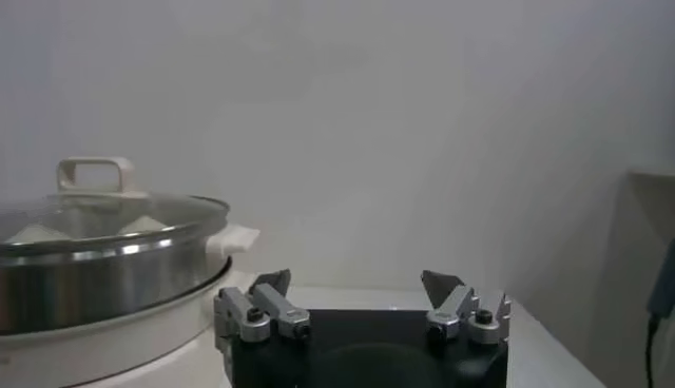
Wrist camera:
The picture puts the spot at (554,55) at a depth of 67.0cm.
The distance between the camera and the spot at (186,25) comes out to 71.2cm.
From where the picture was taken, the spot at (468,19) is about 67.0cm away.
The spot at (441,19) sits 67.2cm from the camera.
